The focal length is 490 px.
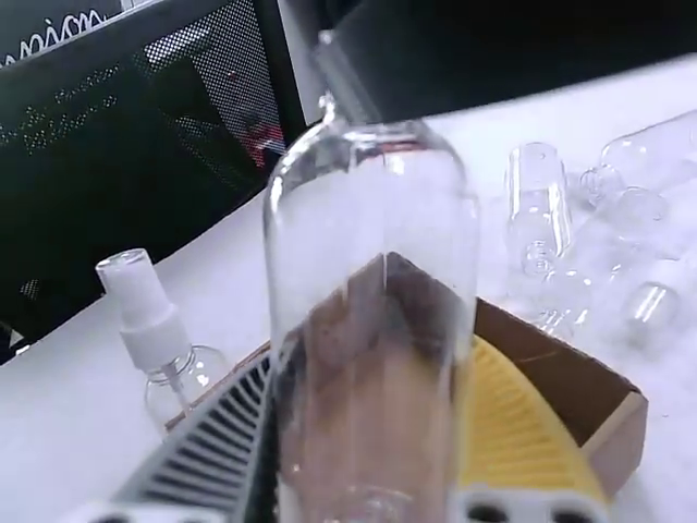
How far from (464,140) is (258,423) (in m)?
0.409

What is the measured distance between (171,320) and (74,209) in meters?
0.396

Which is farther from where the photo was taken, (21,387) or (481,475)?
(21,387)

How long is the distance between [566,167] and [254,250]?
26.0 centimetres

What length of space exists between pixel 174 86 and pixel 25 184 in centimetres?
16.7

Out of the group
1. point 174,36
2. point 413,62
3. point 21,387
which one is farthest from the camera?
point 174,36

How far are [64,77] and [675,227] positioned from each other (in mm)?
478

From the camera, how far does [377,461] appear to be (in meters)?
0.091

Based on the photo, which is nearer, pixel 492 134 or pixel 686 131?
pixel 686 131

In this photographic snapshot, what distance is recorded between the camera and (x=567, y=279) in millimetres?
295

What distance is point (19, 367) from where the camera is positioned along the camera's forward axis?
40.0cm

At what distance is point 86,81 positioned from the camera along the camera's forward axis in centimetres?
43.4

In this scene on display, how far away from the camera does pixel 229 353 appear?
33.2 cm

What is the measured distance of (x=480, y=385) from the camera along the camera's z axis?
101mm

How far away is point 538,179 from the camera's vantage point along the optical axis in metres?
0.378

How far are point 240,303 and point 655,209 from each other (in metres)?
0.292

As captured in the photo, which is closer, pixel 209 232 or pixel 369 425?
pixel 369 425

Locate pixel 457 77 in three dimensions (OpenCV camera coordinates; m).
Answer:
(0.013, -0.023, 0.060)

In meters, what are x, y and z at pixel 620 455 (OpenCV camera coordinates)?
(0.100, 0.072, 0.182)

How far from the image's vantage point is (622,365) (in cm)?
24.6

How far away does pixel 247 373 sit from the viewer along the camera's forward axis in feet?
0.353

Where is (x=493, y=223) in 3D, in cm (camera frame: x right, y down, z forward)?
(10.4, -2.8, 35.5)

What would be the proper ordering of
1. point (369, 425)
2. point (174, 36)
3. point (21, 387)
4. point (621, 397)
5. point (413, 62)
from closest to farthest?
point (413, 62)
point (369, 425)
point (621, 397)
point (21, 387)
point (174, 36)
